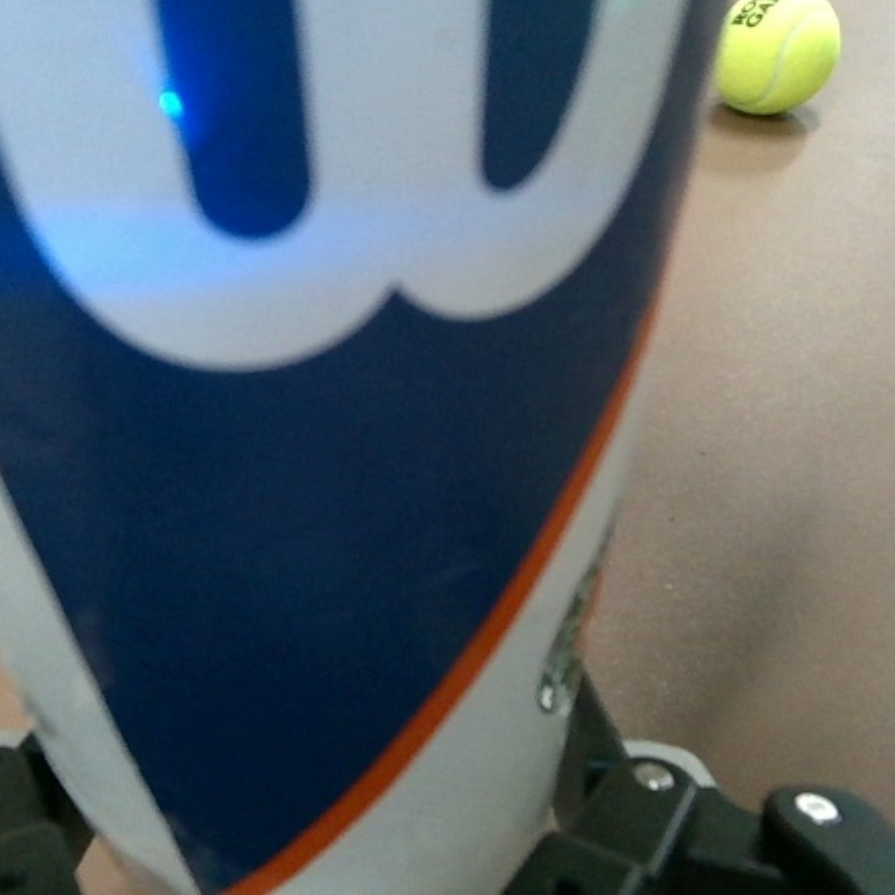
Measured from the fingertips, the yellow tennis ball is 17 in away.
